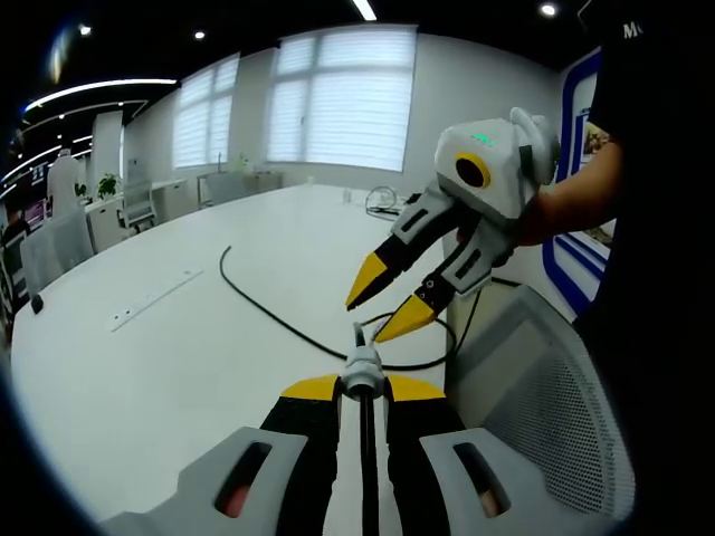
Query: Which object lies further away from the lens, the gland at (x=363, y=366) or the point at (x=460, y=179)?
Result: The point at (x=460, y=179), I'd say.
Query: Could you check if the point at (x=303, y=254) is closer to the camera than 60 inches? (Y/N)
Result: Y.
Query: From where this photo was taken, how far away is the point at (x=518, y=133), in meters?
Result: Around 0.111 meters.
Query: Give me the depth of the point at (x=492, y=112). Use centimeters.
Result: 163.5 centimeters or so.
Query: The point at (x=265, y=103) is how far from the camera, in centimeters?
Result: About 233.4 centimeters from the camera.
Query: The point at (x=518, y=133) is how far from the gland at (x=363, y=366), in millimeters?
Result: approx 173 millimeters
